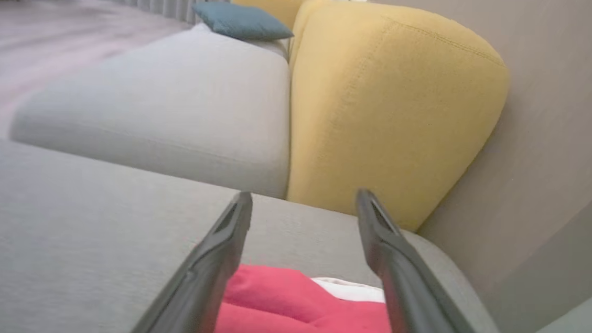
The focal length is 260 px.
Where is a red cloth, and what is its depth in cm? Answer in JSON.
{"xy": [264, 302], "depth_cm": 18.6}
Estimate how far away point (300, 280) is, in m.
0.21
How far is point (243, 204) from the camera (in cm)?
10.0
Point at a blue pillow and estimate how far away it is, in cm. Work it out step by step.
Position in the image: (243, 22)
Edge pixels: (197, 14), (291, 31)
Size in the image = √((291 − 197)² + (31 − 14)²) = 96 px
Physical size ≈ 55.1 cm
Distance from the camera = focal length × physical size / size in the image = 260 × 55.1 / 96 = 149.2 cm
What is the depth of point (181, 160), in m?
0.51
